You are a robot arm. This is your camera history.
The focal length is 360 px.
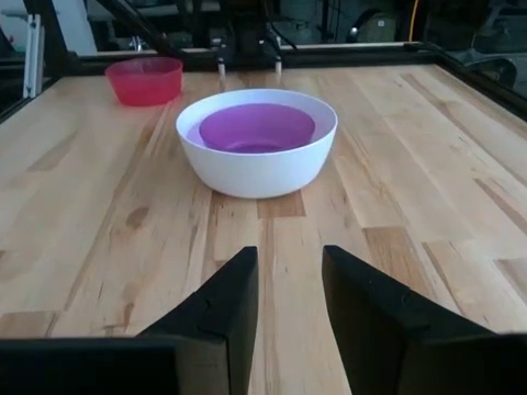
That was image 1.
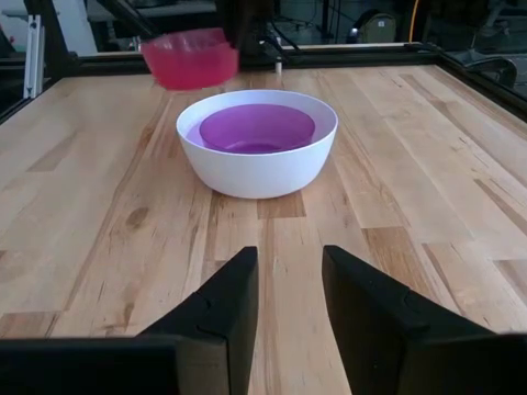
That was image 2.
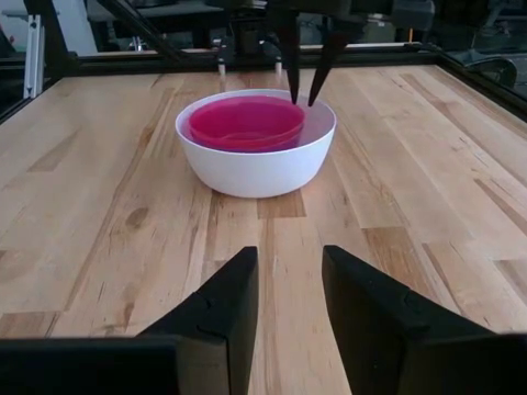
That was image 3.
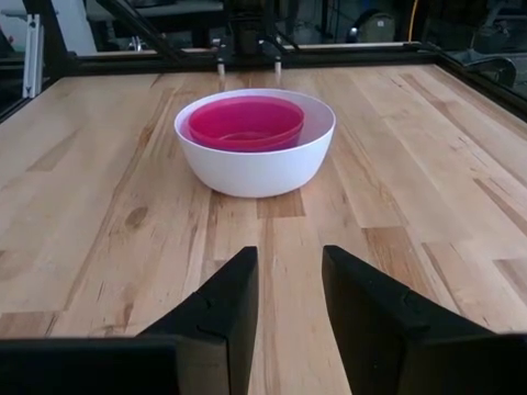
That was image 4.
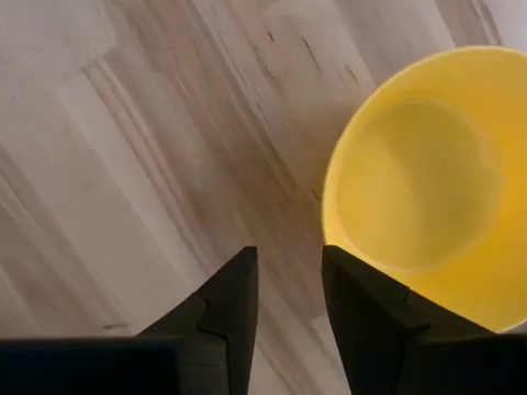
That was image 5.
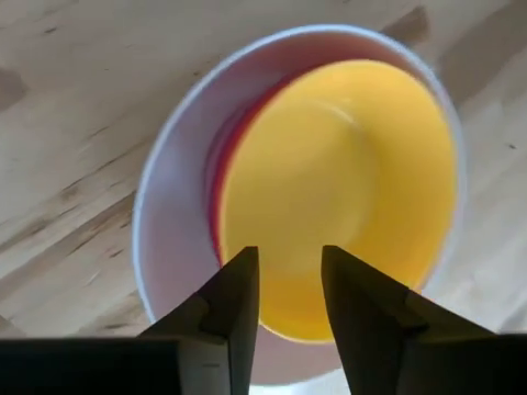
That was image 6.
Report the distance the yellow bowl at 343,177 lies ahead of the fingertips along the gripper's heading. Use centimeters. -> 8.7 cm
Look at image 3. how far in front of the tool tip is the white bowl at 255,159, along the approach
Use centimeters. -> 20.3 cm
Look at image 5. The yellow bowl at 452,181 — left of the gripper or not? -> nope
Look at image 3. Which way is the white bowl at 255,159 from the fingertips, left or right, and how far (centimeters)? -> left: 1.6 cm
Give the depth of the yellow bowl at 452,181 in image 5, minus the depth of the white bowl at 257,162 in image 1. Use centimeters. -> -11.6 cm
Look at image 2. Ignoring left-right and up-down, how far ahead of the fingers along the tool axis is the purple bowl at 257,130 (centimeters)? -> 33.0 cm
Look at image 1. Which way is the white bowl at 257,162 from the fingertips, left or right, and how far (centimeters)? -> left: 1.5 cm
